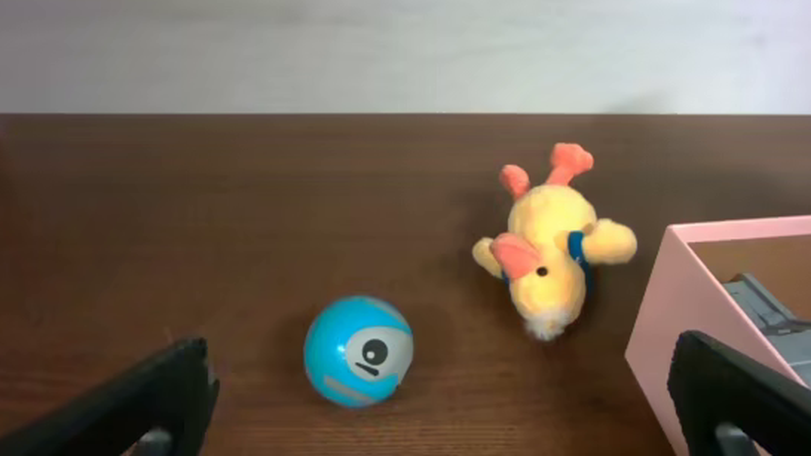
Which side of the yellow plush duck, left or right as the camera sees it, would you poke so that it slides closer to the blue ball?

Right

Would the yellow plush duck get closer to the centre if the camera's view shifted left?

No

Which side of the photo, bottom or top, should a crop start from so that the yellow plush duck disappears before the blue ball?

Top

If y increases upward from the bottom of the image, is the y of the yellow plush duck minus the y of the blue ball negative or positive?

Positive

